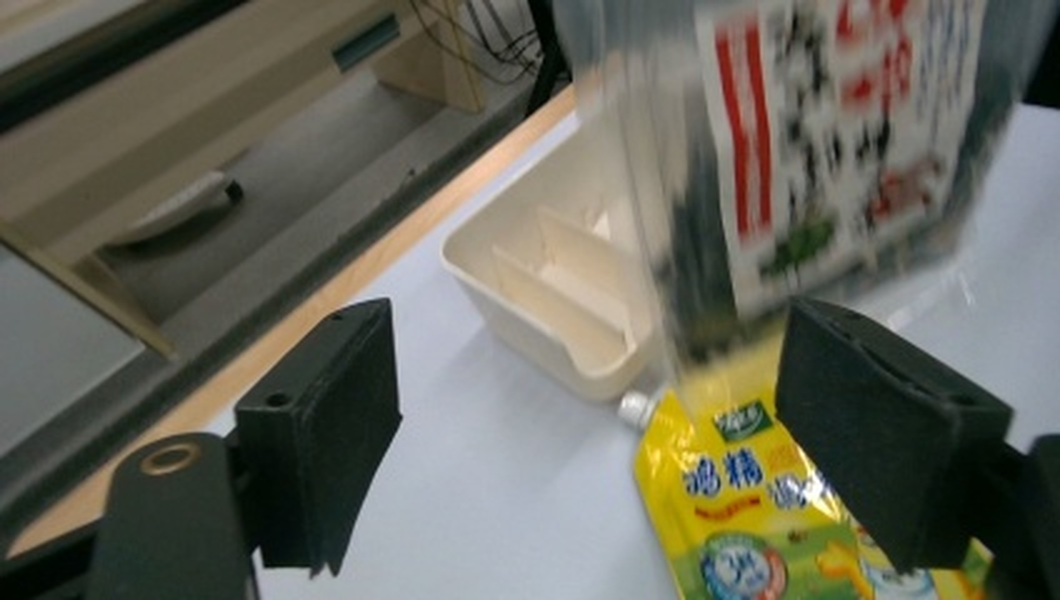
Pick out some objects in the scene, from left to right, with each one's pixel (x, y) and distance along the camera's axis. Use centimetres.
- beige plastic tray: [538, 261]; 44.4 cm
- yellow seasoning pouch: [736, 508]; 30.0 cm

